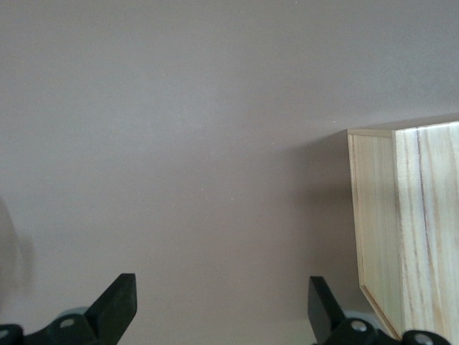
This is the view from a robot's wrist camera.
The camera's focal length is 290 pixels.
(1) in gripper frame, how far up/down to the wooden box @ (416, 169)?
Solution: up 6.0 cm
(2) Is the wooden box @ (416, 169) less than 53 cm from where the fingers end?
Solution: yes
